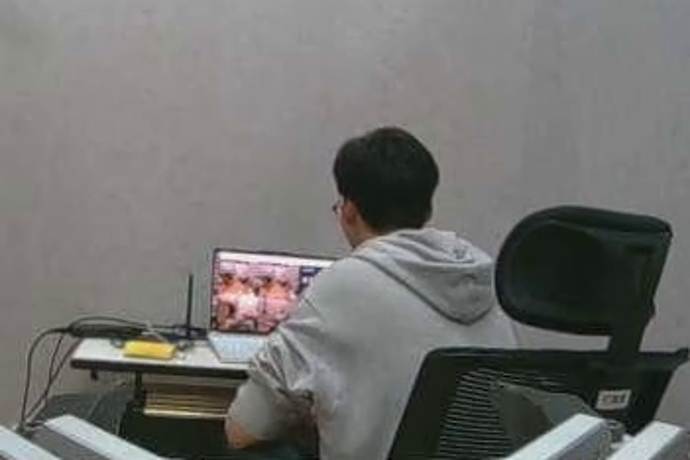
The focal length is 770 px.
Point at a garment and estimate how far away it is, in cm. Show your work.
Position in the image: (411, 293)
Opposite edges: (268, 440), (483, 252)
Apparent size = √((483 - 268)² + (440 - 252)²) = 286 px
Actual size ≈ 48.1 cm
Distance = focal length · actual size / apparent size = 770 · 48.1 / 286 = 129.5 cm
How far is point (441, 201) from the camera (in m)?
2.30
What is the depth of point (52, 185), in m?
2.17
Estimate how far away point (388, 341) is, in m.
1.20
